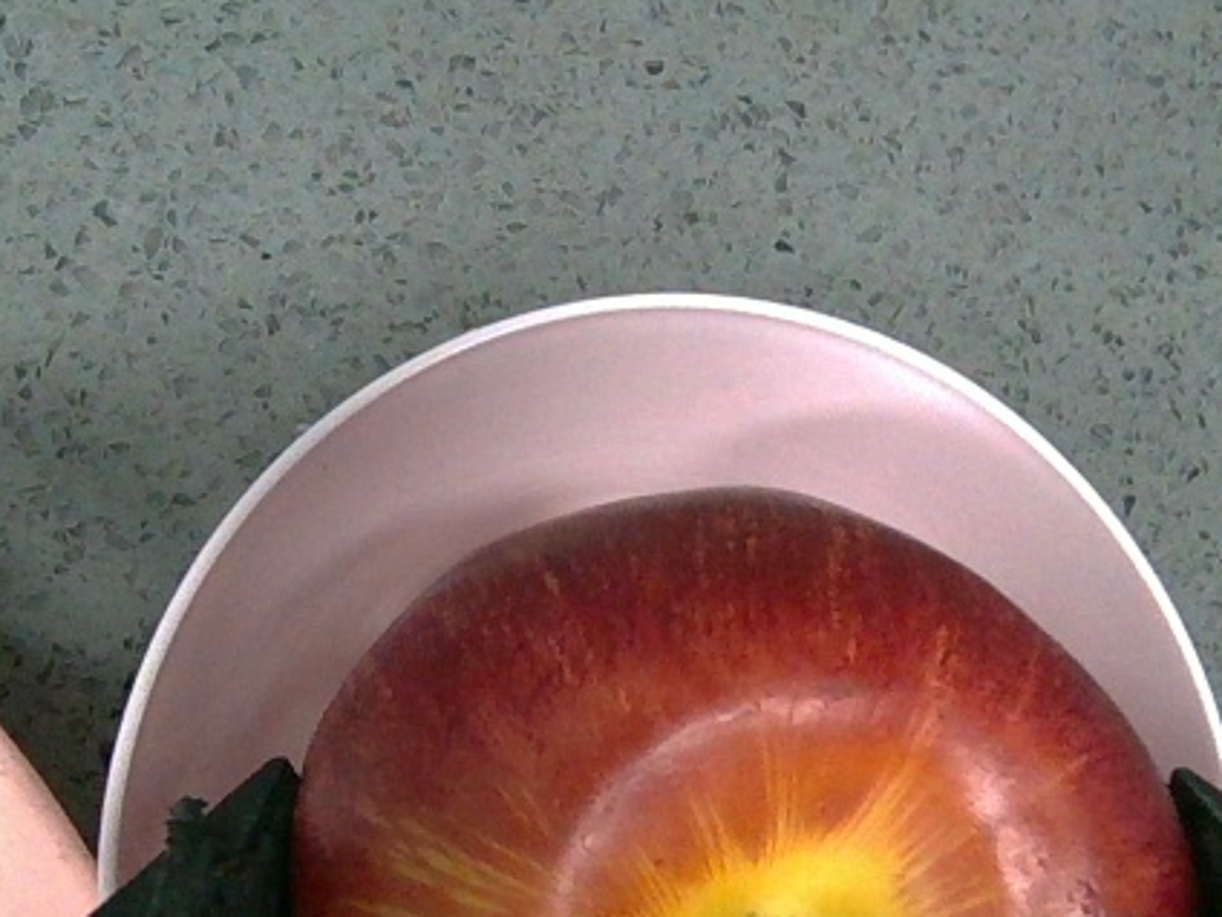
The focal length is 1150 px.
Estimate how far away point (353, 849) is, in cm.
8.2
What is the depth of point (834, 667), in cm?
8.1
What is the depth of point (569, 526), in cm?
9.2
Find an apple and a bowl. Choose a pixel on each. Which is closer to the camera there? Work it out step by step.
Apple: pixel (742, 889), depth ≈ 8.0 cm
Bowl: pixel (580, 405), depth ≈ 13.6 cm
Depths: 8.0 < 13.6
Closer to the camera: apple
